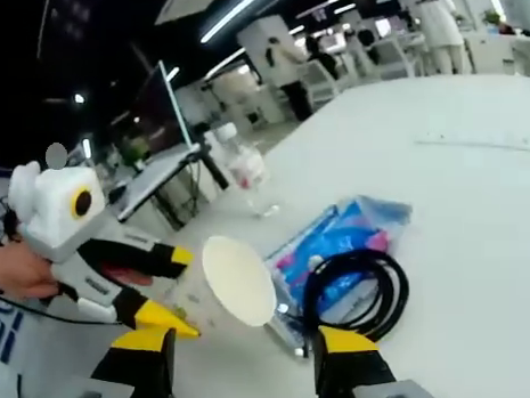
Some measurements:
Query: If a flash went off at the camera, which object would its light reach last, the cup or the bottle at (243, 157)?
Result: the bottle
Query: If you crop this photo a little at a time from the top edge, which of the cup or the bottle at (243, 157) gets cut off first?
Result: the bottle
